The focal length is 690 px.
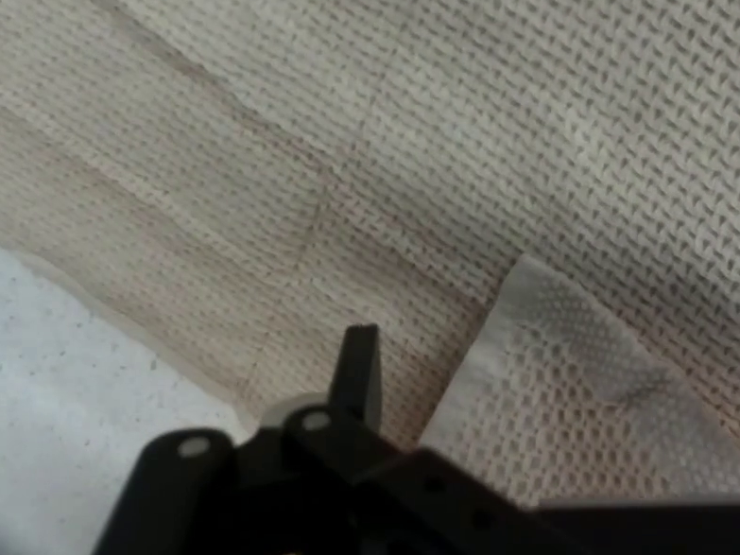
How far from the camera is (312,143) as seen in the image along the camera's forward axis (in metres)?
0.214

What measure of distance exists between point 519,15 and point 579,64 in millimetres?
20

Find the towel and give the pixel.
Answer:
(554,383)

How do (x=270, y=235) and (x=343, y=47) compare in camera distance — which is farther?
(x=270, y=235)

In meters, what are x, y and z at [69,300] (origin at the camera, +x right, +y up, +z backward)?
(-0.117, -0.009, -0.284)

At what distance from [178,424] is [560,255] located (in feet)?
0.558

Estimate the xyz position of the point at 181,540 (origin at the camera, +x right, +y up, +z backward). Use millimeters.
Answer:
(-23, -33, -89)

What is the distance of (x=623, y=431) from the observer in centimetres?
19.7

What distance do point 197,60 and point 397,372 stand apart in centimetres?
11.7

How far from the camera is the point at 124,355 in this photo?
11.09 inches

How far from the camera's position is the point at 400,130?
0.200 m

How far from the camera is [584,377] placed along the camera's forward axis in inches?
7.71

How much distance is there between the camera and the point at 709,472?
191mm

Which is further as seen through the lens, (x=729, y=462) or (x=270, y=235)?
(x=270, y=235)

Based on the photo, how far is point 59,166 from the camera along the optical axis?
0.260m

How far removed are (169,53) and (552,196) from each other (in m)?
0.128

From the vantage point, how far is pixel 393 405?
23.5cm

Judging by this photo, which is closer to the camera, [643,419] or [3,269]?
[643,419]
